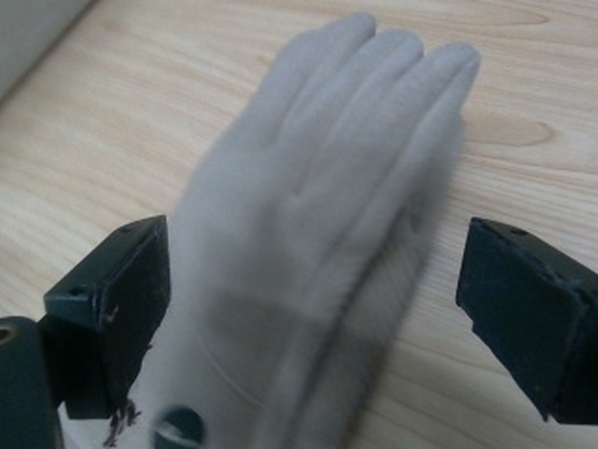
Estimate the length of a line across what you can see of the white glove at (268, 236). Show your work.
Physical span ≈ 10.1 cm
Endpoints: (179, 208), (413, 284)
Apparent span = √((413 - 179)² + (284 - 208)²) = 246 px
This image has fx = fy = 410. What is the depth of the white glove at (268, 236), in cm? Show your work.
Depth = focal length · physical span / apparent span = 410 · 10.1 / 246 = 16.8 cm
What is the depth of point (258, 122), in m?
0.18
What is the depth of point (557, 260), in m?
0.07
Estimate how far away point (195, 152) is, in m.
0.20
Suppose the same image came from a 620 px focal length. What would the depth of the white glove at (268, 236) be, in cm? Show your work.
Depth = focal length · physical span / apparent span = 620 · 10.1 / 246 = 25.5 cm
